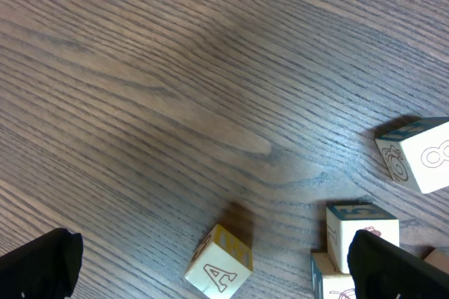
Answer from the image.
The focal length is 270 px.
Question: Is the gap between the fingertips and the cube at (424, 149) smaller than 0.2 m?
Answer: yes

